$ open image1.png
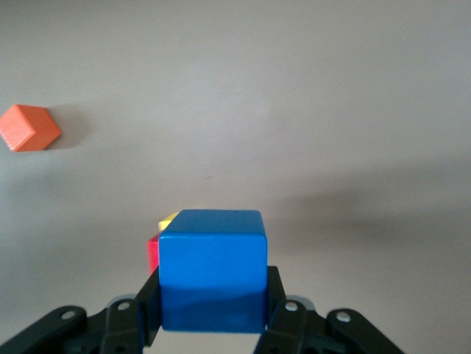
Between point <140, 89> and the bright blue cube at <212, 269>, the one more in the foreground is the bright blue cube at <212, 269>.
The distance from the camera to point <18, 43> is 432 mm.
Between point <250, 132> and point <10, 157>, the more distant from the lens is point <10, 157>.
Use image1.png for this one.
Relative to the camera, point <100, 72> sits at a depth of 412 mm.
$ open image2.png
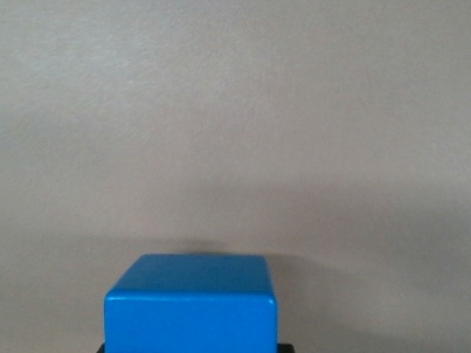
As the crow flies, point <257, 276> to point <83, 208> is 97 mm.
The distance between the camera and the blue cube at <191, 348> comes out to 125 mm.
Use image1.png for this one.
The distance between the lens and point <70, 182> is 448 mm.
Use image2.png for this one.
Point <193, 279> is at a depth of 142 mm.
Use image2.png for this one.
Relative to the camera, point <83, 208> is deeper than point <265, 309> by 79 mm.
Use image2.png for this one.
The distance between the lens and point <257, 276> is 146 mm.
